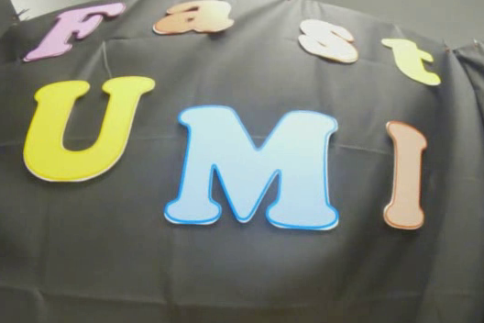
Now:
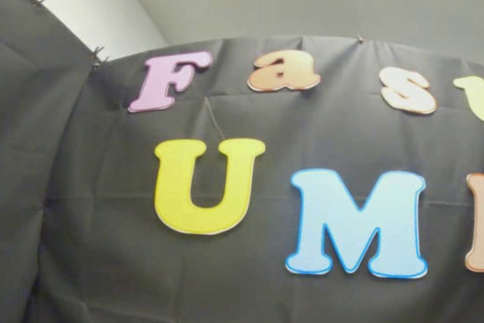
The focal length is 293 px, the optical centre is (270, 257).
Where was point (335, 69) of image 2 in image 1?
[253, 17]
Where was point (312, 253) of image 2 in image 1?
[196, 199]
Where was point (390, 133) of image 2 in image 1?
[302, 76]
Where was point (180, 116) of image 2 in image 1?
[72, 61]
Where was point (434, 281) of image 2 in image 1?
[346, 235]
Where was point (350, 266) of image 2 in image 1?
[244, 214]
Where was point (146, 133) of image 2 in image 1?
[34, 80]
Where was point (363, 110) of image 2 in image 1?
[275, 54]
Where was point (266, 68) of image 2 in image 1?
[177, 14]
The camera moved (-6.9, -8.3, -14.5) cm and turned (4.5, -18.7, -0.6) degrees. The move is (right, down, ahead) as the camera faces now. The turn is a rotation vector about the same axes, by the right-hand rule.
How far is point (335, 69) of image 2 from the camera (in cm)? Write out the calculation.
Match in image 1: (253, 17)
Lens distortion: too large to triangulate
Estimated depth ≈ 85.9 cm
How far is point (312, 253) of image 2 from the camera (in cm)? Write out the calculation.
Match in image 1: (196, 199)
Lens distortion: too large to triangulate
Estimated depth ≈ 81.5 cm
